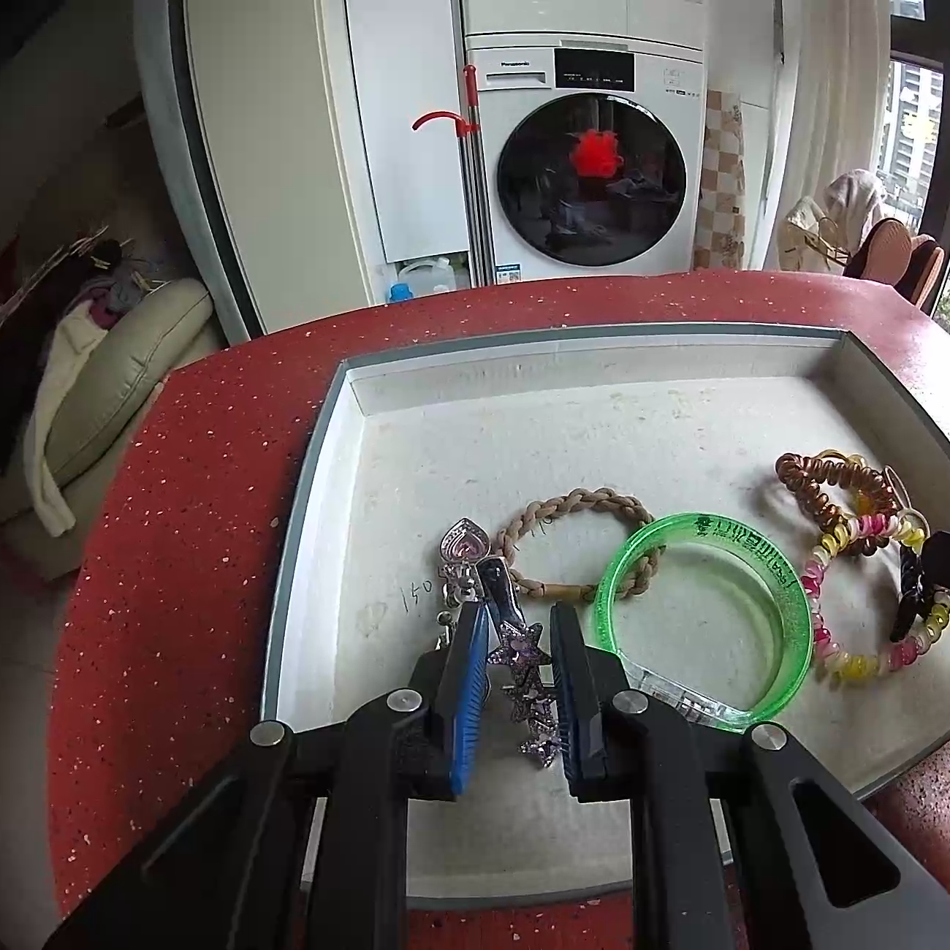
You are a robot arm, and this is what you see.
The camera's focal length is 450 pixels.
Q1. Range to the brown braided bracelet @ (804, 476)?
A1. about 6.1 inches

